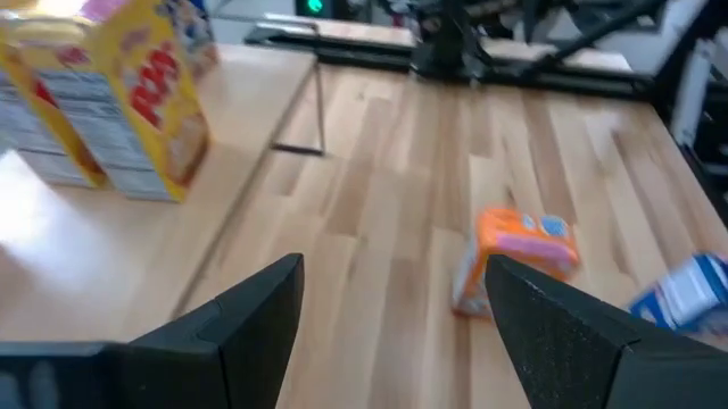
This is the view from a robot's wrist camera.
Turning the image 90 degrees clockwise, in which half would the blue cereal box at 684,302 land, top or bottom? Bottom
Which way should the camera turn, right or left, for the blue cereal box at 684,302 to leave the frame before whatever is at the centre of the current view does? Left
